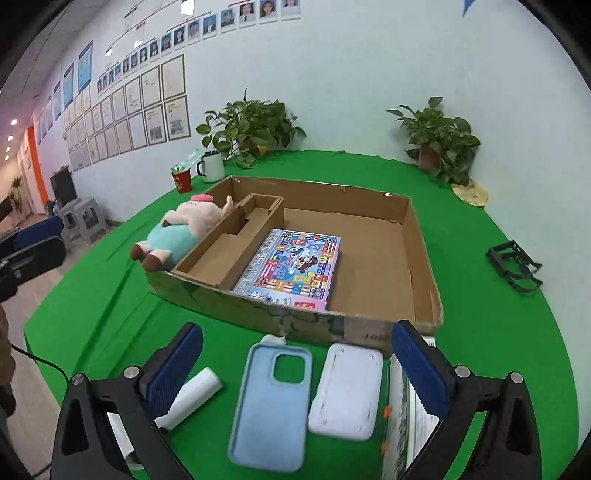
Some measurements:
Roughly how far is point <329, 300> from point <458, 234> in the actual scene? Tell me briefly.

About 16.5 inches apart.

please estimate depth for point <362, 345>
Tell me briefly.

Somewhere near 9.4 inches.

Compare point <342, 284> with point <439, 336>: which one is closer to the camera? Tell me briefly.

Point <439, 336>, by the look of it.

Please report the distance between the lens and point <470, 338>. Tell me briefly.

Roughly 9.7 inches from the viewpoint.

